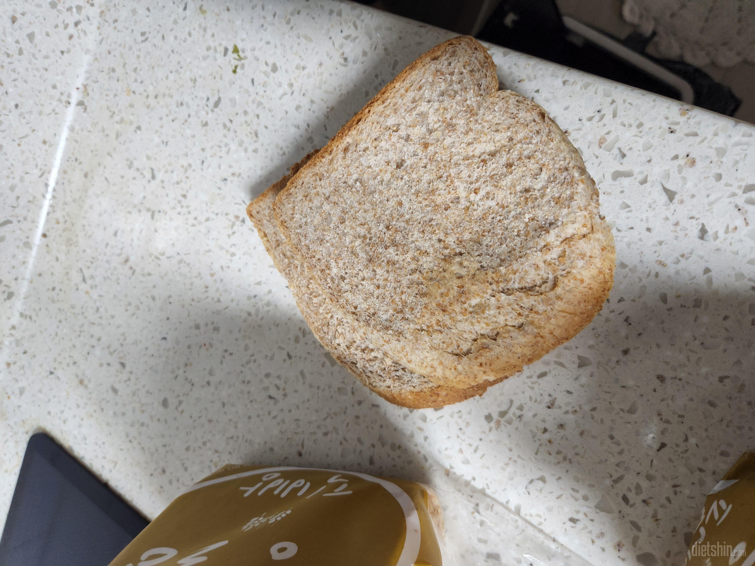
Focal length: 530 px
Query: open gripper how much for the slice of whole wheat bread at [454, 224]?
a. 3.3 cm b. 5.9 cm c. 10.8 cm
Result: c. 10.8 cm
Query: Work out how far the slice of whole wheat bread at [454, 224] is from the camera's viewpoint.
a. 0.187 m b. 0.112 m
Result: a. 0.187 m
